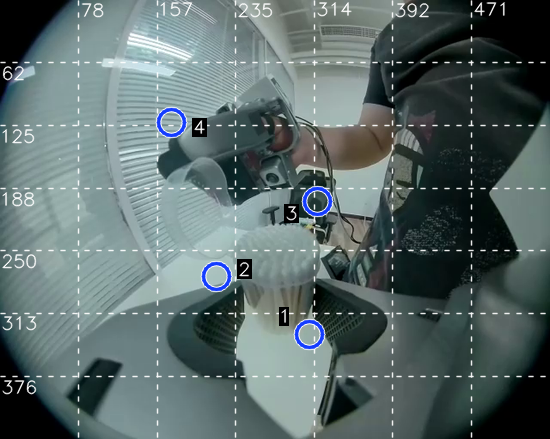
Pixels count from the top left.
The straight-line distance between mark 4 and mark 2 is 0.62 meters.
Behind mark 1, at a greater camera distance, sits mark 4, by 0.08 meters.
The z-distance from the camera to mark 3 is 1.49 meters.
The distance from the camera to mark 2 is 0.43 meters.
